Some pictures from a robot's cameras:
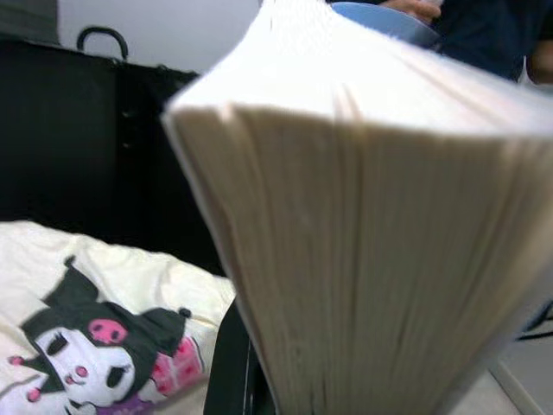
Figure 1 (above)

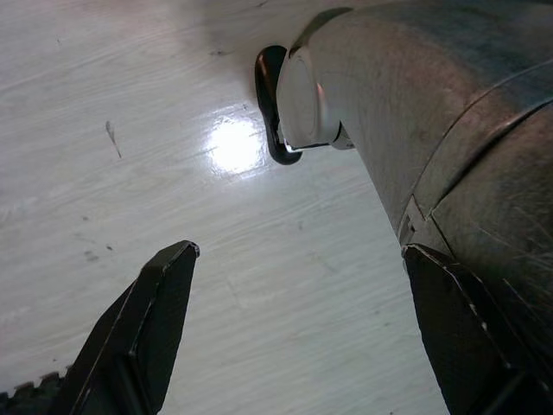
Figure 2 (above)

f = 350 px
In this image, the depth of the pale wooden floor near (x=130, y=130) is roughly 556 mm.
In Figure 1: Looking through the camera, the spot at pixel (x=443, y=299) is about 50 mm away.
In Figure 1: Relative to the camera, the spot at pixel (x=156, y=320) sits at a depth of 435 mm.
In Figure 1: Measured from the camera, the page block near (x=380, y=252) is 49 mm away.
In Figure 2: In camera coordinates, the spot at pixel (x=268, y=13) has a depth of 539 mm.
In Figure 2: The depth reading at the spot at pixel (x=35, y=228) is 585 mm.
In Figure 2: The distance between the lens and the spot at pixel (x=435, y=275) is 86 mm.
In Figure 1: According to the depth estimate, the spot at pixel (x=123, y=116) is 893 mm from the camera.
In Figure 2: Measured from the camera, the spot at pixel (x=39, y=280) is 616 mm away.
